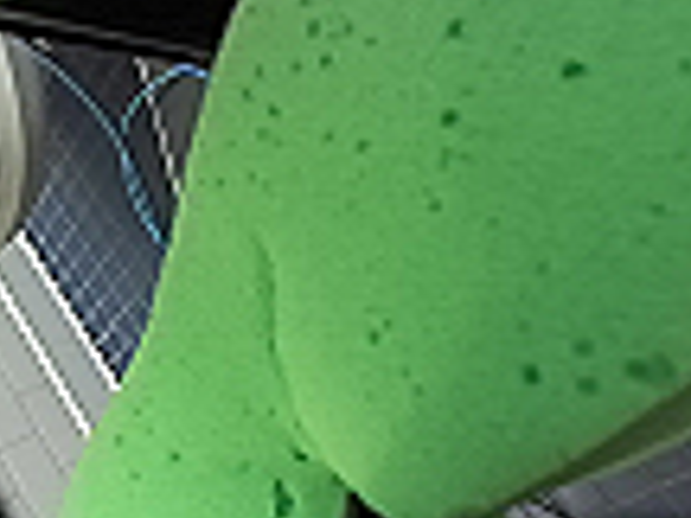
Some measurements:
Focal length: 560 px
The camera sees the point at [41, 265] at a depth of 43in.
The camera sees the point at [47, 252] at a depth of 42in.
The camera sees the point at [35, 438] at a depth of 36in.
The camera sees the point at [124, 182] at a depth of 37in.
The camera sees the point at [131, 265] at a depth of 38in.
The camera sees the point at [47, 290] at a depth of 42in.
